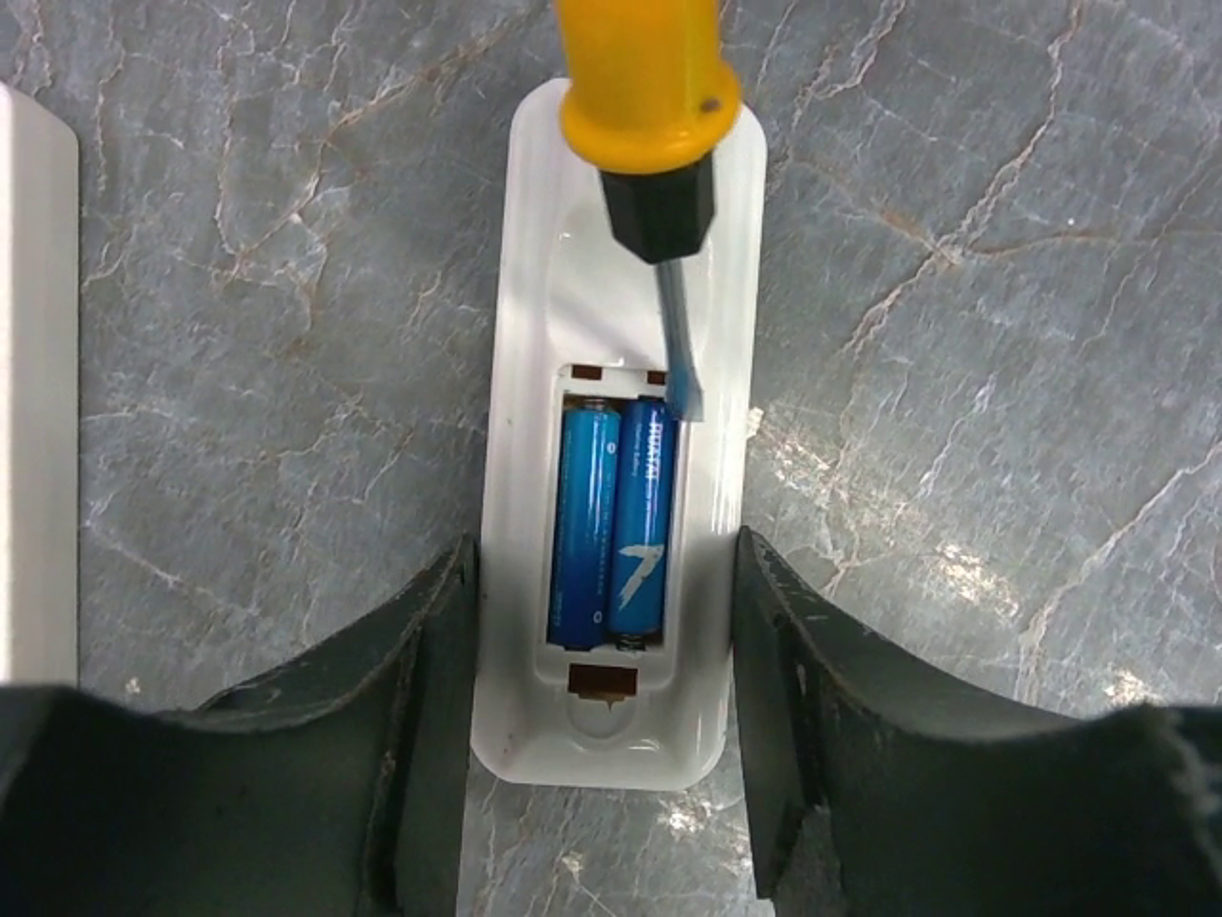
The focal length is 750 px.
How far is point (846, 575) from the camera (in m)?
0.157
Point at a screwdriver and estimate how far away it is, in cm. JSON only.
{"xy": [652, 104], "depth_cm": 7.0}
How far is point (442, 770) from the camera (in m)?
0.099
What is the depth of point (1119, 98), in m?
0.160
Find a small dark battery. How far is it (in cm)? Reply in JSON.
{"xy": [592, 421], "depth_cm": 13.4}
